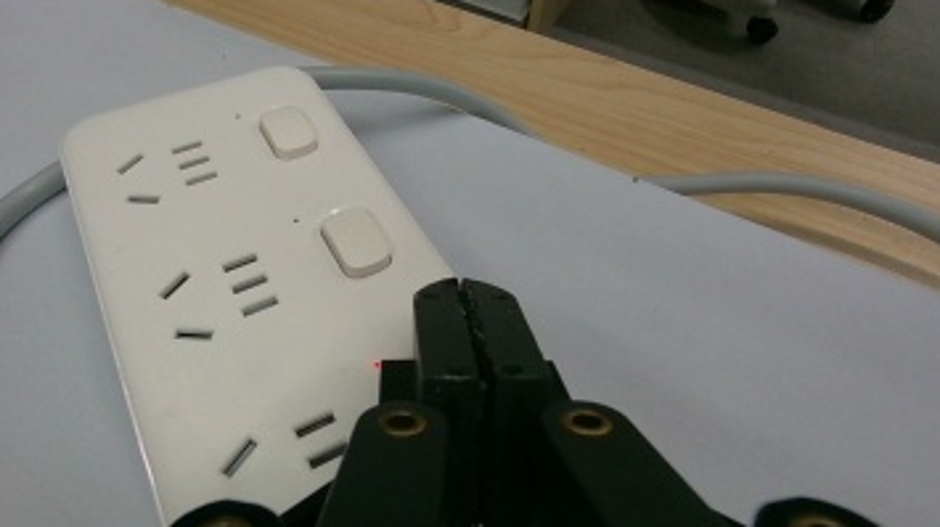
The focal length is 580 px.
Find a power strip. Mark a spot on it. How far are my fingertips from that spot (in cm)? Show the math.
Where the fingertips would meet: at (454, 327), depth ≈ 11.2 cm
Power strip: at (263, 258), depth ≈ 12.6 cm
Ahead = object depth − fingertip depth = 12.6 − 11.2 = 1.4 cm
Right of the fingertips ≈ -4.1 cm
Down from the fingertips ≈ -1.4 cm
Straight-line distance = √(ahead² + right² + down²) = √(1.4² + (-4.1)² + (-1.4)²) = 4.6 cm
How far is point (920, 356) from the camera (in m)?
0.150
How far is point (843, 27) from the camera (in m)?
1.405
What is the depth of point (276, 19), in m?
0.270
